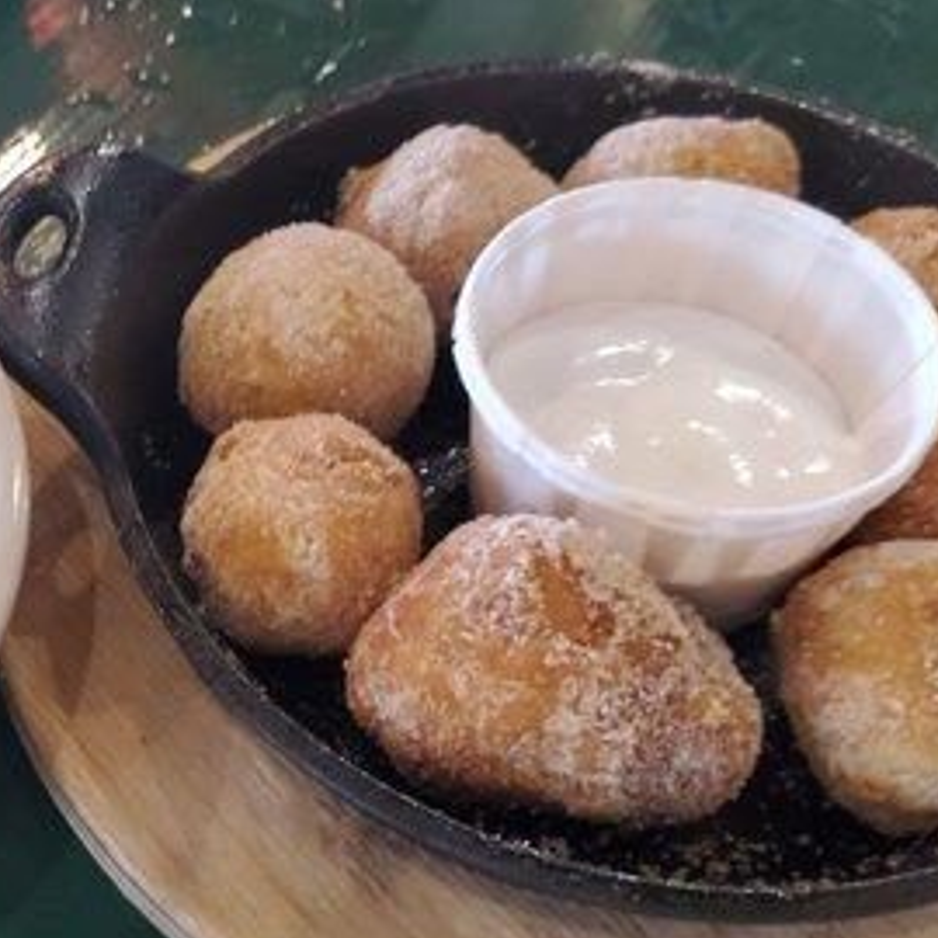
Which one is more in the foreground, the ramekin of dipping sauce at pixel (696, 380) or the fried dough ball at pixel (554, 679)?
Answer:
the fried dough ball
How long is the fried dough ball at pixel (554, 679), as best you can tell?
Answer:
around 51 mm
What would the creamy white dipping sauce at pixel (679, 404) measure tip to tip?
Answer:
around 56 mm
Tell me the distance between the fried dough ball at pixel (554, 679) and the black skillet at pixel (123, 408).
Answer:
around 79 mm
